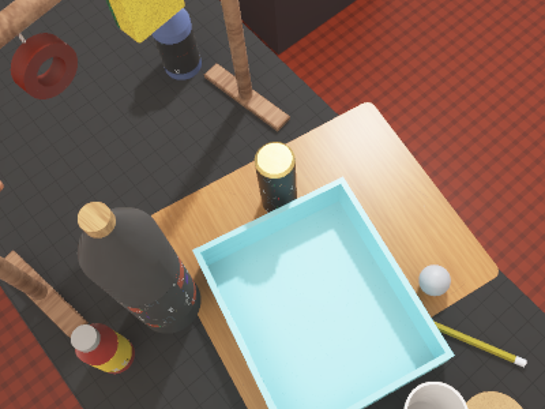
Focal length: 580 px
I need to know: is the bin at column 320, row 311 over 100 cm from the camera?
No.
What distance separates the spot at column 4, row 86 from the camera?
Roughly 98.7 cm.
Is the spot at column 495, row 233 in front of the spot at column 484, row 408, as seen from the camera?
No.
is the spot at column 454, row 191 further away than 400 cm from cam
No.
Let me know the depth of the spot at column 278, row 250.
Roughly 83.8 cm.
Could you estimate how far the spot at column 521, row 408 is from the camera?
Roughly 73.0 cm.
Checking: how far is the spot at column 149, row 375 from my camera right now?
Roughly 78.1 cm.
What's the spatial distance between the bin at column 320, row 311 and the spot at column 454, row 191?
Roughly 116.4 cm.
